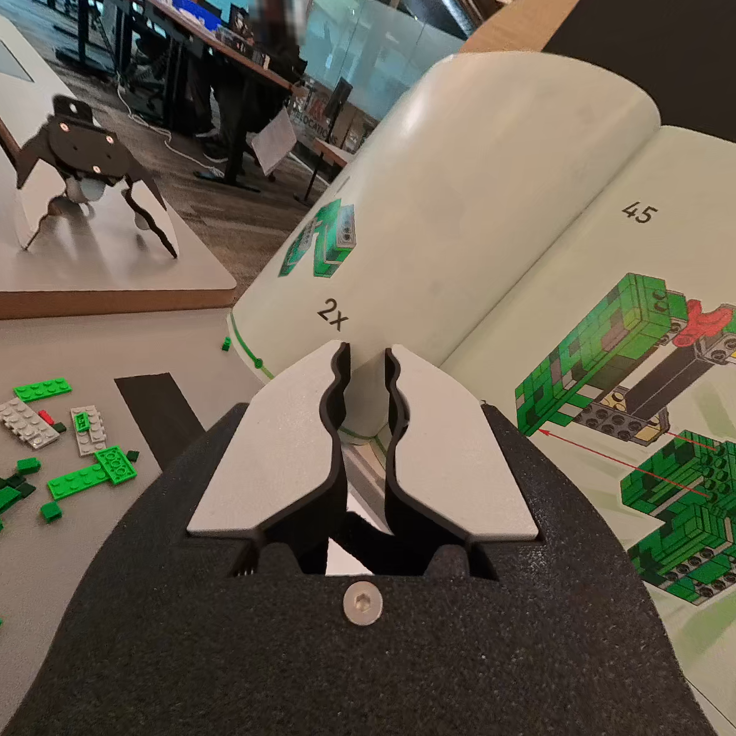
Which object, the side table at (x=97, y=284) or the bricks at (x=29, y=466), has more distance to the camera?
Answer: The side table is more distant.
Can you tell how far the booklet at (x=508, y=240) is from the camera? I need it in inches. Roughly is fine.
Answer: Depth: 5 in.
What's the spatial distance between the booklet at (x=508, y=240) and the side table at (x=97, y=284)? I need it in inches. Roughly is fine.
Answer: Best guess: 16 in.
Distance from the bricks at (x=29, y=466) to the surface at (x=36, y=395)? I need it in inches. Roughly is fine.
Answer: About 3 in apart.
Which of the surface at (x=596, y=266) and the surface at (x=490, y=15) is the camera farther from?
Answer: That would be the surface at (x=490, y=15).
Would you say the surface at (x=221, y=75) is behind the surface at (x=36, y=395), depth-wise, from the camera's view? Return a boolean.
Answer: True
